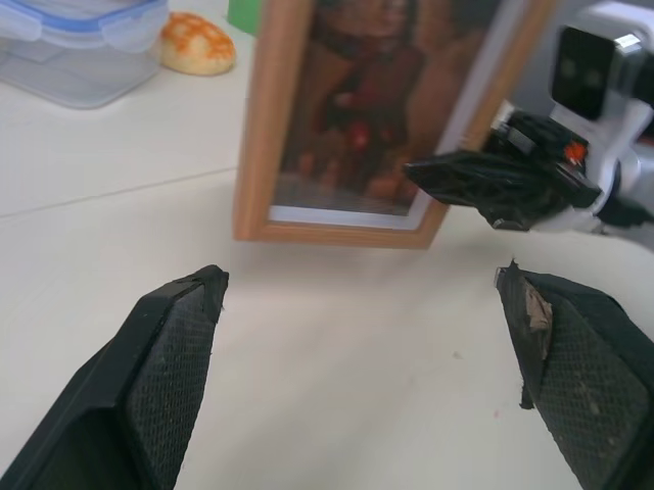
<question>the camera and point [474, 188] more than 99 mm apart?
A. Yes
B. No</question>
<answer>A</answer>
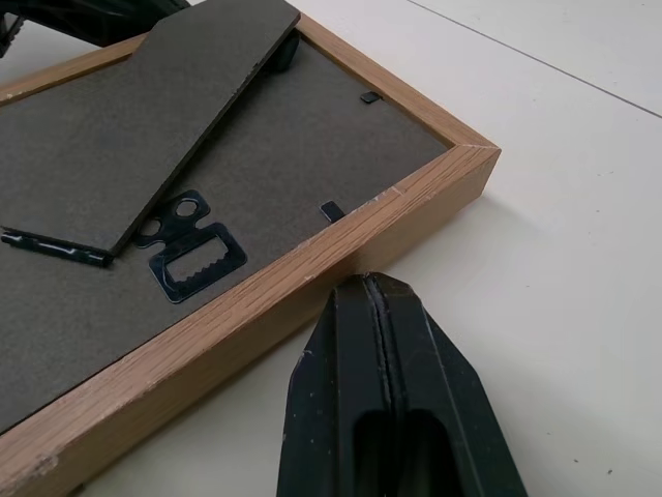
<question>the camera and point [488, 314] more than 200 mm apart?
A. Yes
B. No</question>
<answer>B</answer>
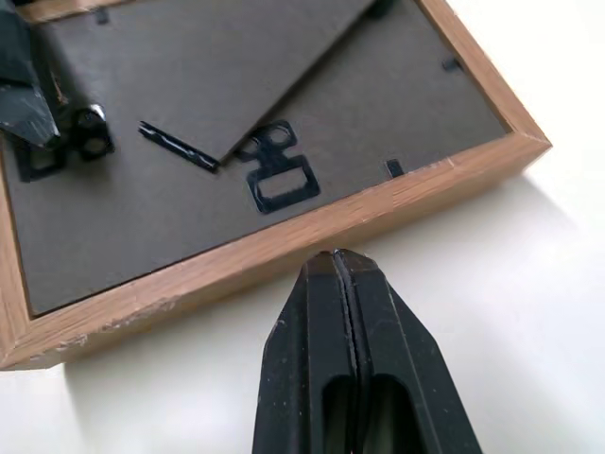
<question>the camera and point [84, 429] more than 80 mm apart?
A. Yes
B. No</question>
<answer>A</answer>
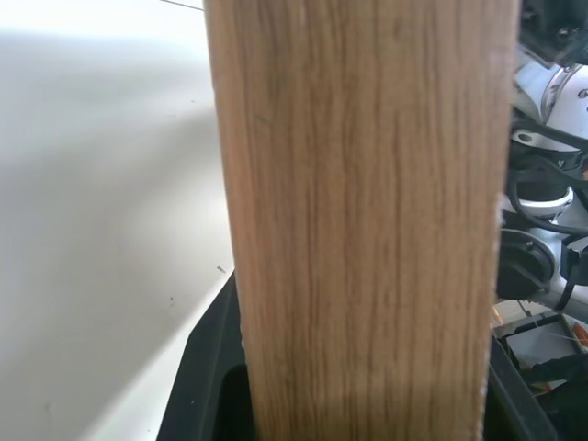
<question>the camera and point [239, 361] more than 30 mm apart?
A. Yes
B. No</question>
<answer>A</answer>
